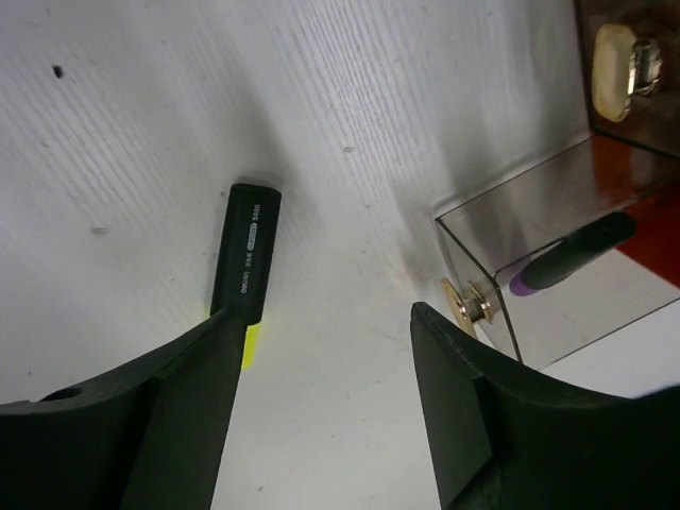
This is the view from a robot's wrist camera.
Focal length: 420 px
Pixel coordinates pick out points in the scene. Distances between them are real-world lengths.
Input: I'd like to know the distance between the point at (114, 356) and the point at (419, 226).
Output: 0.185 m.
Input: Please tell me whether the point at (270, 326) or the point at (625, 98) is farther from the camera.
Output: The point at (270, 326).
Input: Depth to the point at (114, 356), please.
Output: 0.232 m.
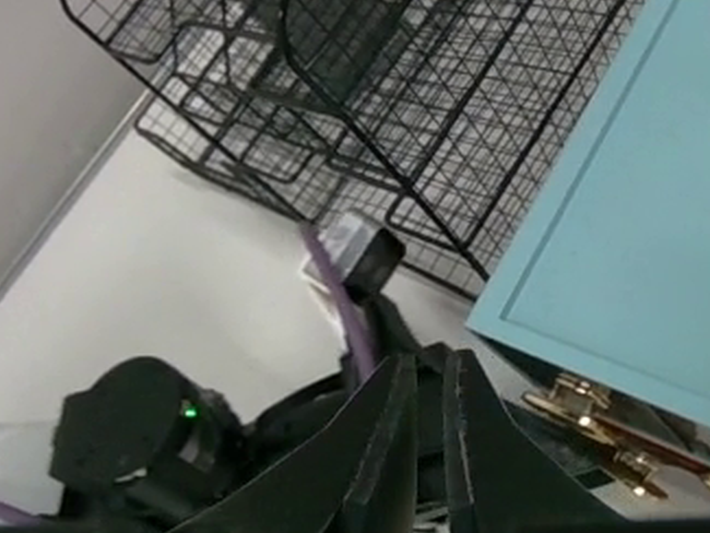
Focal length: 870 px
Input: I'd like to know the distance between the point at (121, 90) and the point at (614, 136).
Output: 0.780 m.
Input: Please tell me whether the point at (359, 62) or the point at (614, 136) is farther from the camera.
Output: The point at (359, 62).
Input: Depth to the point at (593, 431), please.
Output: 0.308 m.
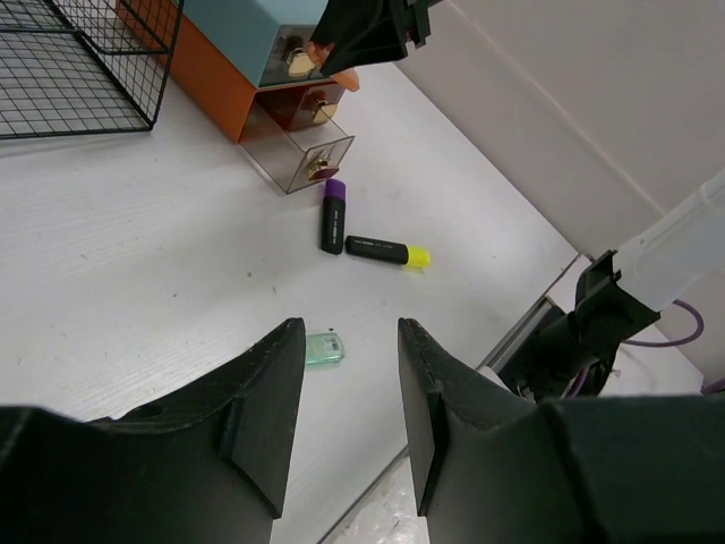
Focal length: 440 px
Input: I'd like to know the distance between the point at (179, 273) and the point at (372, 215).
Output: 0.251 m.
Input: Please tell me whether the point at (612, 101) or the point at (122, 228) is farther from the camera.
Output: The point at (612, 101).
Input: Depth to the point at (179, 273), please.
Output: 0.374 m.
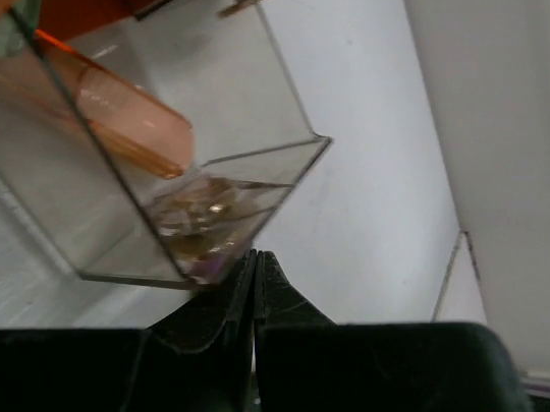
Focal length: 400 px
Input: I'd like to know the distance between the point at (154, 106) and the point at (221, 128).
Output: 0.065 m.
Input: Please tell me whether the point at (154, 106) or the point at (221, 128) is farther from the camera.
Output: The point at (221, 128).
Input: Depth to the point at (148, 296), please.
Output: 0.161 m.
